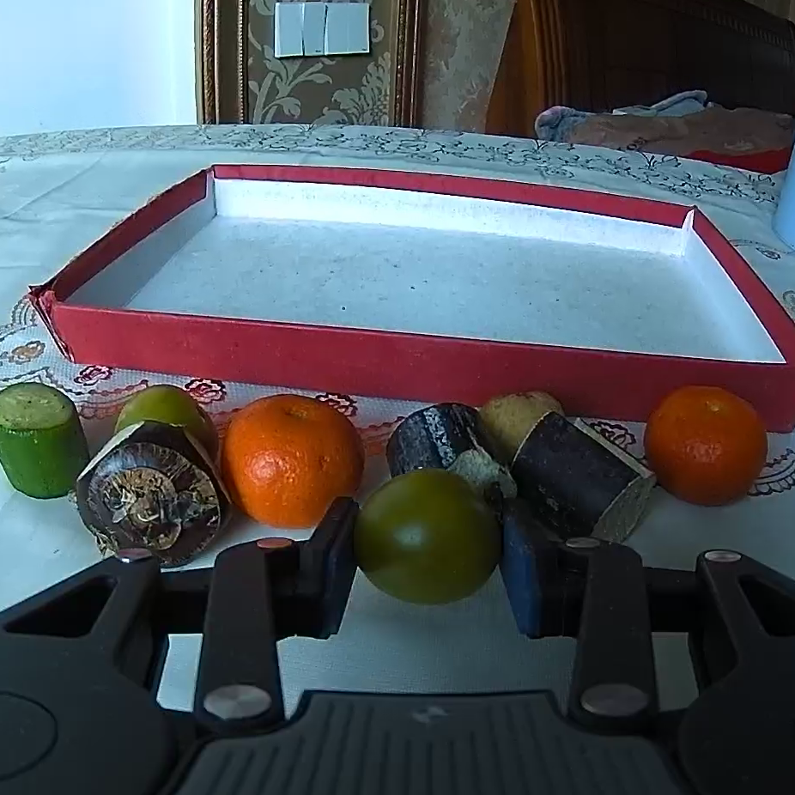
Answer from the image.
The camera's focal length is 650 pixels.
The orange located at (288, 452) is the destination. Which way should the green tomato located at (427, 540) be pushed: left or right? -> left
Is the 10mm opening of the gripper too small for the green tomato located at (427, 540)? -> yes
